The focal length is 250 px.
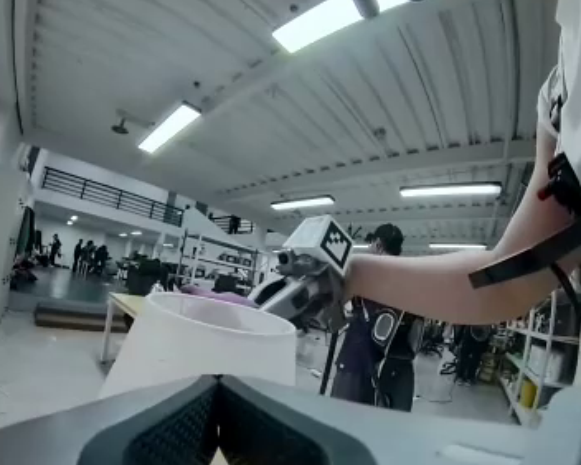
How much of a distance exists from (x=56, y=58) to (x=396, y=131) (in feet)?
11.43

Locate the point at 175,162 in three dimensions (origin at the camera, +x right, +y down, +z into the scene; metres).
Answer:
(-1.830, -1.206, 3.757)

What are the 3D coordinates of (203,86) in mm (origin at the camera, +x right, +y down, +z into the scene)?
(-751, -1432, 2138)

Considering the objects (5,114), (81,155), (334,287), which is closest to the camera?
(334,287)

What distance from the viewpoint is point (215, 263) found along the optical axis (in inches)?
165.31

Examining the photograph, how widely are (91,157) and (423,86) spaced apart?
170.21 inches

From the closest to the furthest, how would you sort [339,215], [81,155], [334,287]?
[334,287], [81,155], [339,215]

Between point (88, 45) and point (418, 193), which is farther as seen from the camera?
point (418, 193)

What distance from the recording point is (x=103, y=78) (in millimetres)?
1838

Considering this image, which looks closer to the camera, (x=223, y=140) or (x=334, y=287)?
(x=334, y=287)

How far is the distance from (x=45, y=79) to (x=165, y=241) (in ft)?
11.85

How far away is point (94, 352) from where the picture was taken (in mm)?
1992

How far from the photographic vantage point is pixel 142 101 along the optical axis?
2274 mm

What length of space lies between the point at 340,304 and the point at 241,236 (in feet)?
14.98

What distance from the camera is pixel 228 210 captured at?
476.7 cm

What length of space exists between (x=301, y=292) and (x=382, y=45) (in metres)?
2.08

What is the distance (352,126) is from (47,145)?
13.724ft

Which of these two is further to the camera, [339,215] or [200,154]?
[339,215]

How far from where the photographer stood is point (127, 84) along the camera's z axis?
2.00 metres

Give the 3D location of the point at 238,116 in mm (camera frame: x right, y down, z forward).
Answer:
(-517, -1296, 2612)

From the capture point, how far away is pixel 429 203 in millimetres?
4340

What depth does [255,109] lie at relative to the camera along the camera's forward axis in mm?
2494

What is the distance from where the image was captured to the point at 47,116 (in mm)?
2211
